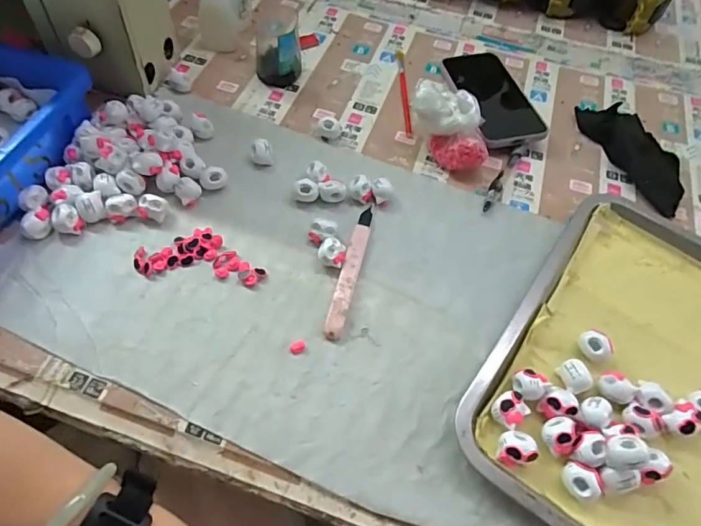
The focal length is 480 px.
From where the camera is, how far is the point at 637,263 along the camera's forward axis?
17.73 inches

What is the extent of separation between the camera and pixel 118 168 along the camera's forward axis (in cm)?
44.2

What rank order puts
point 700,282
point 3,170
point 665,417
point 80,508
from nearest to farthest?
point 80,508
point 665,417
point 3,170
point 700,282

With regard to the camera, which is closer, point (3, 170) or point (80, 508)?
point (80, 508)

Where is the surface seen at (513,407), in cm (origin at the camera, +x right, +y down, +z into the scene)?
(11.7, 10.4, 34.2)

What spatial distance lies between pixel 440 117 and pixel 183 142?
0.26 metres

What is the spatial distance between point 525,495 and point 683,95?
1.844ft

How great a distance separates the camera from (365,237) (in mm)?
439

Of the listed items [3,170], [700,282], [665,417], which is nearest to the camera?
[665,417]

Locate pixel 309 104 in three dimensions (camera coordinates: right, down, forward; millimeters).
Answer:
(-48, -184, 553)

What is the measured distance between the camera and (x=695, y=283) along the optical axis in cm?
44.2

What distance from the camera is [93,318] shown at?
38.0cm

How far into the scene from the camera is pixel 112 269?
40.8 centimetres

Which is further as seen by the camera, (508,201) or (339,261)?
(508,201)

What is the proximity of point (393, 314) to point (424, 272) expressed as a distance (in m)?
0.06

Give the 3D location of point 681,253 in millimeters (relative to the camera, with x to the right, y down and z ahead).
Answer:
(318, -9, 459)

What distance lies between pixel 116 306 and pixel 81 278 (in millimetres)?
43

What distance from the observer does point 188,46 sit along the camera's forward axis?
23.69 inches

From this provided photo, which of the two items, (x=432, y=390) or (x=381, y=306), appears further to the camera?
(x=381, y=306)

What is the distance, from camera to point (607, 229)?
0.46 meters

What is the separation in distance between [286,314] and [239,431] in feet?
0.33

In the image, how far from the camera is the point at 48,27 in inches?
19.70

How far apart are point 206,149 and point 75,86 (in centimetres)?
13.0
